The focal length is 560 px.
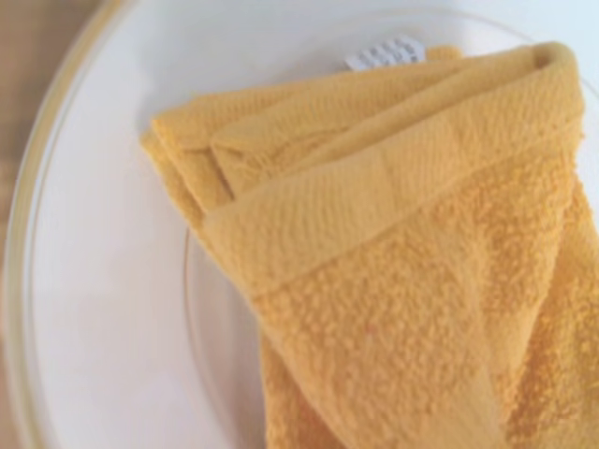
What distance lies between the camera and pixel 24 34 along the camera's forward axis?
16.6cm

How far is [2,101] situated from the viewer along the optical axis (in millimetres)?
162

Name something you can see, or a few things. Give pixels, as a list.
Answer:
- towel (403, 280)
- plate (94, 309)
